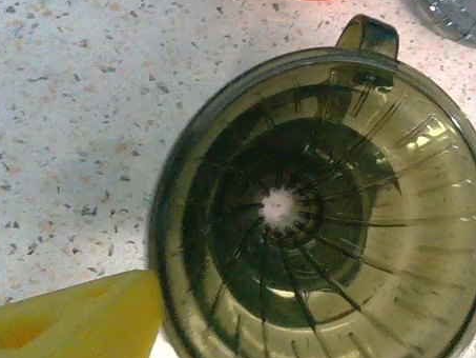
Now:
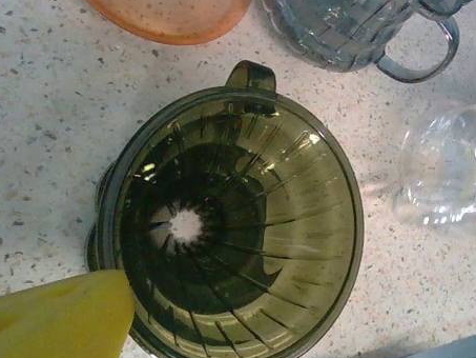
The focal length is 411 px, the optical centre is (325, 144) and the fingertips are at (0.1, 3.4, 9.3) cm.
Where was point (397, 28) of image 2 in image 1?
out of view
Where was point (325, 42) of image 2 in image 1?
[465, 10]
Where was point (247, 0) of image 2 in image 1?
out of view
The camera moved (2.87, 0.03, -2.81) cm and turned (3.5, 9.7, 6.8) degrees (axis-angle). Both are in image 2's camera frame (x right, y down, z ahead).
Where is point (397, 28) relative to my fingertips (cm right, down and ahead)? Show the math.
Same point in image 1: out of view, so can't triangulate
Estimated depth ~ 26.1 cm
Right of the camera = (x - centre x) * depth / focal length = (397 - 325) * 26.1 / 411 = 4.6 cm
Down from the camera = (y - centre y) * depth / focal length = (28 - 144) * 26.1 / 411 = -7.4 cm
Offset = (right, down, depth) - fingertips = (4.6, -7.4, 26.1) - (0.1, 3.4, 9.3) = (4.5, -10.8, 16.8) cm
Is that point where the fingertips would close? no
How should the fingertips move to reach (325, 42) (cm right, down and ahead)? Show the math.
Same point in image 1: (465, 10)
Lens distortion: small
Corrected for the turn = (465, 10) rotated by (-3.5, -9.7, -6.8) degrees = (375, 31)
Disparity in x = 375 - 325 = 50 px
Pixels from centre = 375 - 325 = 50 px
Depth = (focal length * move right - pixels from centre * move ahead) / disparity = (411 * 2.87 - 50 * (-2.81)) / 50 = (1179.57 - (-140.5)) / 50 = 1320.07 / 50 = 26.4 cm
Right of the camera = (x - centre x) * depth / focal length = (325 - 325) * 26.4 / 411 = 0.0 cm
Down from the camera = (y - centre y) * depth / focal length = (42 - 144) * 26.4 / 411 = -6.6 cm
Offset = (right, down, depth) - fingertips = (0.0, -6.6, 26.4) - (0.1, 3.4, 9.3) = (-0.1, -10.0, 17.1) cm
Is that point where the fingertips would close? no
